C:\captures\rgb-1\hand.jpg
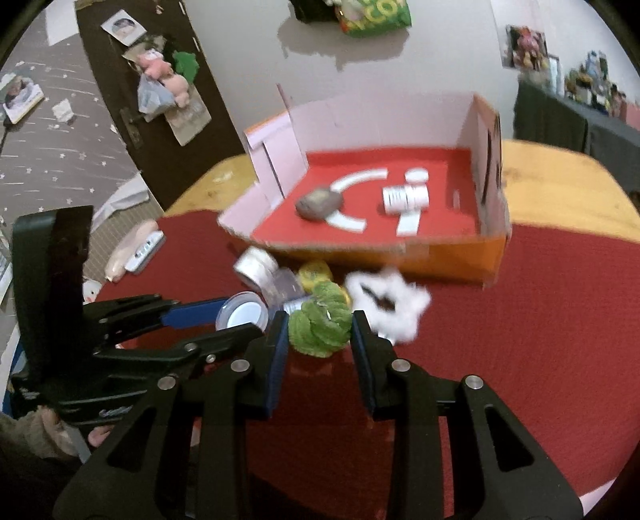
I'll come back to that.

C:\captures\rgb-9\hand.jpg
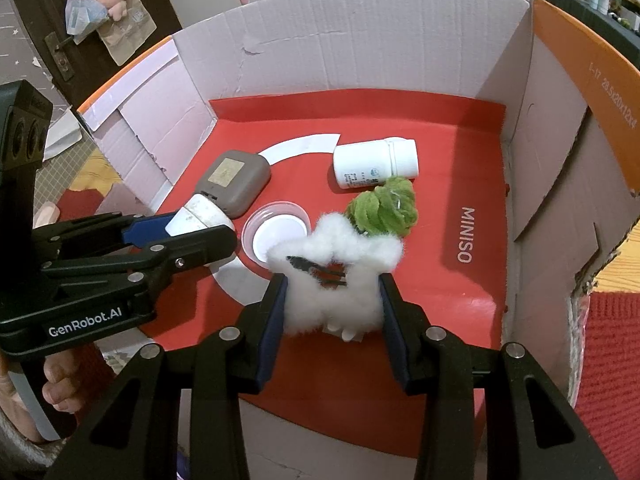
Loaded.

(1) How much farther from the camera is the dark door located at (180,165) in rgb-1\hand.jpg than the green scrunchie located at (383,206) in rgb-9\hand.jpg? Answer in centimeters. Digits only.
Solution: 113.1
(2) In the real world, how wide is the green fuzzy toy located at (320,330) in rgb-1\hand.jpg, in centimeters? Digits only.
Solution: 3.0
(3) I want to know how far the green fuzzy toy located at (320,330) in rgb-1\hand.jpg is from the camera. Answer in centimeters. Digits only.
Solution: 10.8
